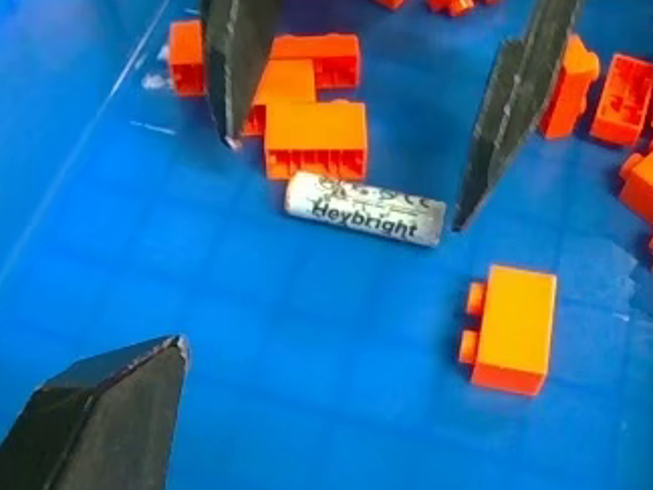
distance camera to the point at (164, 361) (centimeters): 9
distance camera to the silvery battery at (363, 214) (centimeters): 22
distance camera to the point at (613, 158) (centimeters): 25
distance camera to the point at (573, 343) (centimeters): 21
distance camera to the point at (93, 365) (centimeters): 9
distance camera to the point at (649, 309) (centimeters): 22
